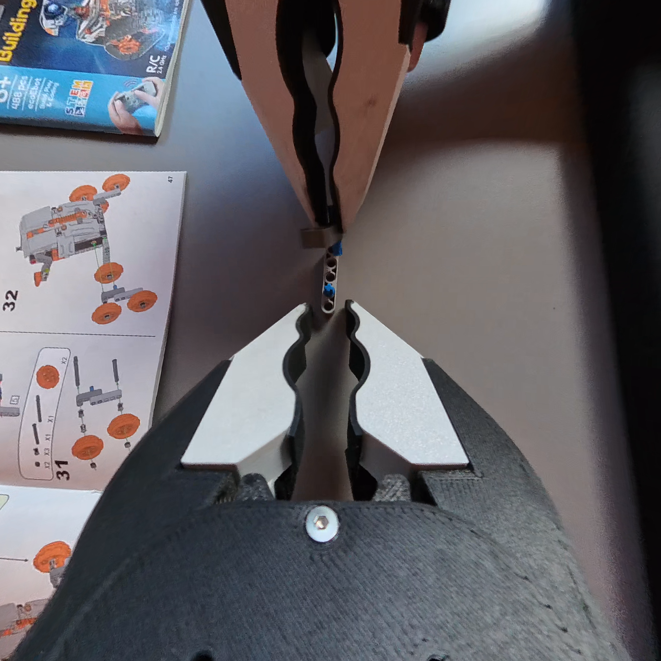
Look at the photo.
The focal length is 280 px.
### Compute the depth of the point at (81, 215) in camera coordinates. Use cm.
16.8 centimetres

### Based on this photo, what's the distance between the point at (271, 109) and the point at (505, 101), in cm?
14.8 centimetres

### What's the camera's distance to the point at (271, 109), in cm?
10.8 centimetres

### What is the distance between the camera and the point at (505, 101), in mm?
165 millimetres

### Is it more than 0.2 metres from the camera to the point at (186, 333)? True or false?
False

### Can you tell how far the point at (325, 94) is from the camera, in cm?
13.7 centimetres

